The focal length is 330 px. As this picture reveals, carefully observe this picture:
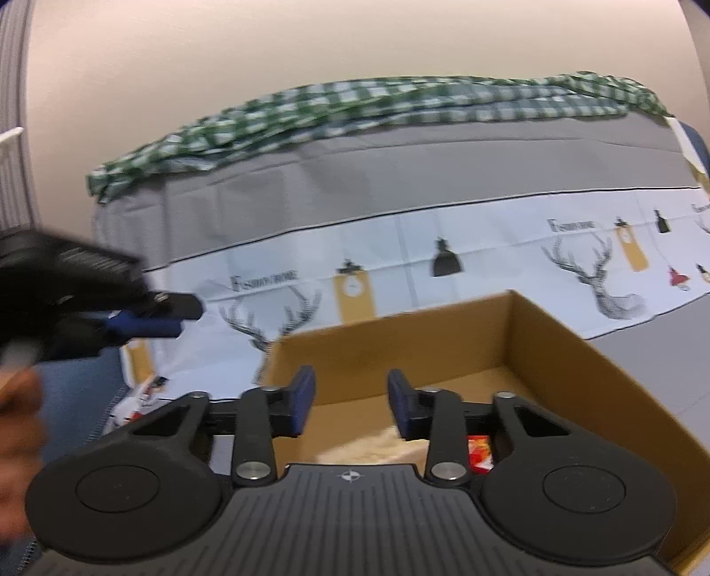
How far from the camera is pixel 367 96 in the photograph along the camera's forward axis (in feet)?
1.86

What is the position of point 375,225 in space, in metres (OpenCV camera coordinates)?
(0.042, -0.126, 0.573)

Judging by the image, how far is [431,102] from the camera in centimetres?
55.1

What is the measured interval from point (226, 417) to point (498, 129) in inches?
27.73

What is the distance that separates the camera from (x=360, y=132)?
0.56 metres

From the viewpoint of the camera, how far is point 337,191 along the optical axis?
570 millimetres

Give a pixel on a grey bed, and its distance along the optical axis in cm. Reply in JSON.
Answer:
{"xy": [400, 177], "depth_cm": 57.0}

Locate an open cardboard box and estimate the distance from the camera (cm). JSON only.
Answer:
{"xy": [577, 355], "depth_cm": 25.0}

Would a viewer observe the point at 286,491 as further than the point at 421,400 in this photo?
No

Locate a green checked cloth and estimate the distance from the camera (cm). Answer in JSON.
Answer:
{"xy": [355, 107], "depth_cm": 55.0}

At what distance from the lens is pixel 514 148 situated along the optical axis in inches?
22.55

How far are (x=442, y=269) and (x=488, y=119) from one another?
0.34 metres

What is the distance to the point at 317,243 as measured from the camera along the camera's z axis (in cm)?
57.4

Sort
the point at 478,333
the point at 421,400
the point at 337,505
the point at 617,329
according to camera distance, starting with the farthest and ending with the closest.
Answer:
1. the point at 617,329
2. the point at 478,333
3. the point at 421,400
4. the point at 337,505

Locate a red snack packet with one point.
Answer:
[480, 452]

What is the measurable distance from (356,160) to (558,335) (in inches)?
17.62

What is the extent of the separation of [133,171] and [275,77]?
15.83 inches

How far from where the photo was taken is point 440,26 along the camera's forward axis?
62.5cm

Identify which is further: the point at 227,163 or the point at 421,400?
the point at 227,163

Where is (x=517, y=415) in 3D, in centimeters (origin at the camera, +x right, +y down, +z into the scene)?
(4.5, 3.2, 7.9)

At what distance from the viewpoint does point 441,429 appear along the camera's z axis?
0.239 ft
